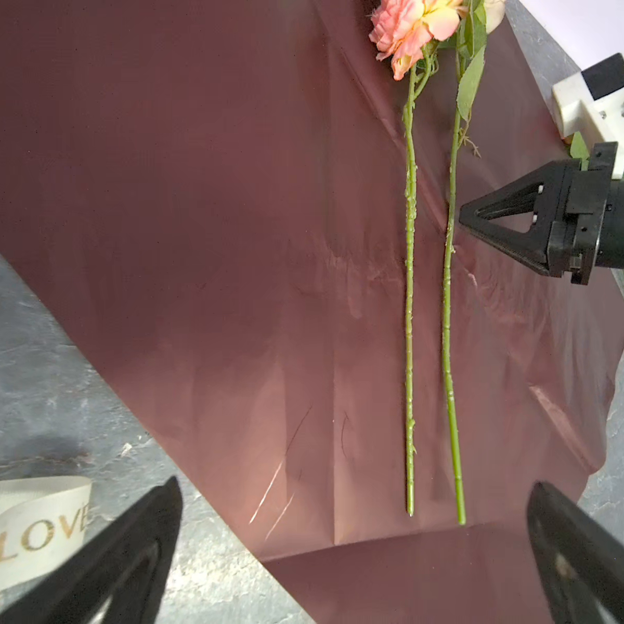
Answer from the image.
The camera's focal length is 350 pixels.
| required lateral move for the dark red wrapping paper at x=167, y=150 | Left. |
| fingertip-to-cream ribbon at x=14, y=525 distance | 0.130m. |
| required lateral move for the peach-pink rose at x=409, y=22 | Right. |
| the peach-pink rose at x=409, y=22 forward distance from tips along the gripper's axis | 0.258m. |
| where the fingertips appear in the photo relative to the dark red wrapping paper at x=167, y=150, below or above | Below. |
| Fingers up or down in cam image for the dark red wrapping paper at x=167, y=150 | Up. |
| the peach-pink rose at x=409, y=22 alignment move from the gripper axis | 0.052m to the right; 0.147m up. |
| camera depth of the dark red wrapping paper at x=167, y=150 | 0.201m. |
